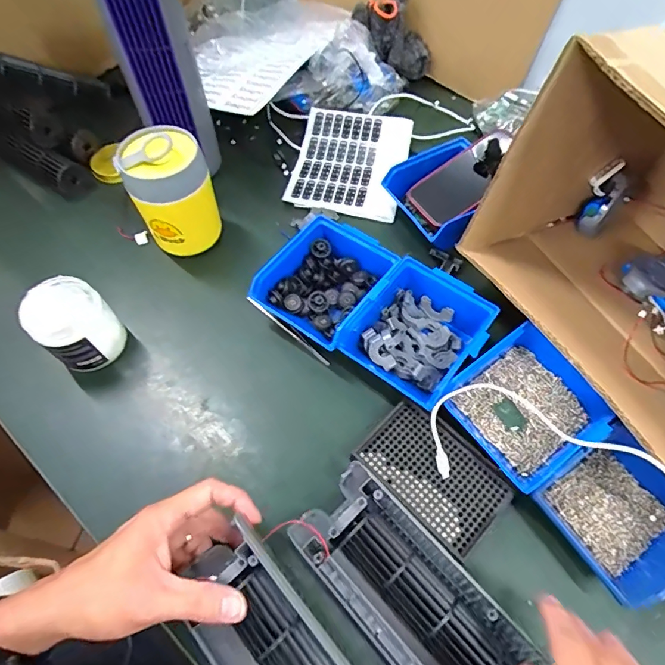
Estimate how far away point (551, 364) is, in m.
0.408
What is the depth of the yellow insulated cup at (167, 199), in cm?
53.8
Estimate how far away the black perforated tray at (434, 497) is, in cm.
42.4
